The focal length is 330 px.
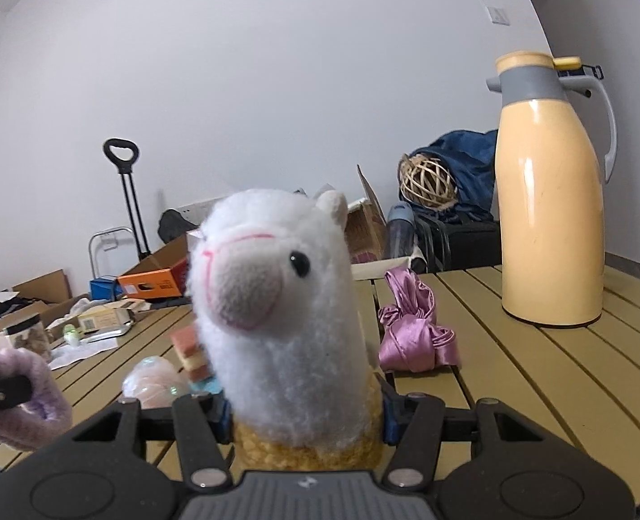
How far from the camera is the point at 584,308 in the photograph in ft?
0.93

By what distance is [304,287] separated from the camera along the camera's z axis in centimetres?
7.6

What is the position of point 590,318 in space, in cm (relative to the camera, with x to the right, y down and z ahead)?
(31.2, 5.4, 28.6)

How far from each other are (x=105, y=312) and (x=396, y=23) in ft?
4.46

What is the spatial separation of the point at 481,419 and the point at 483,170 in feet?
3.33

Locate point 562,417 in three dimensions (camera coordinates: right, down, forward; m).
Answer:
(0.176, 0.105, 0.172)

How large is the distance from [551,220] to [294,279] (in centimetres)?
33.3

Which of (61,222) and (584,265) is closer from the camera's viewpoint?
(584,265)

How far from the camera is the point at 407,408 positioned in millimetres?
91

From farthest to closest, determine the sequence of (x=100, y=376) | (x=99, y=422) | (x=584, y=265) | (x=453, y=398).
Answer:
(x=100, y=376), (x=584, y=265), (x=453, y=398), (x=99, y=422)

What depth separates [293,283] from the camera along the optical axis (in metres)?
0.07

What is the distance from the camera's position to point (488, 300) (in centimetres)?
42.5

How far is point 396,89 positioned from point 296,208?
1.22 m

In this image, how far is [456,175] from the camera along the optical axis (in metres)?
0.94

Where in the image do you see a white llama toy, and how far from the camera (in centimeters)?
(280,318), 7.4 centimeters

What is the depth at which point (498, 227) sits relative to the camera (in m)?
0.79

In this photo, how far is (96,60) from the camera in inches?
44.20

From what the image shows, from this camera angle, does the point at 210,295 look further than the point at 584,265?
No
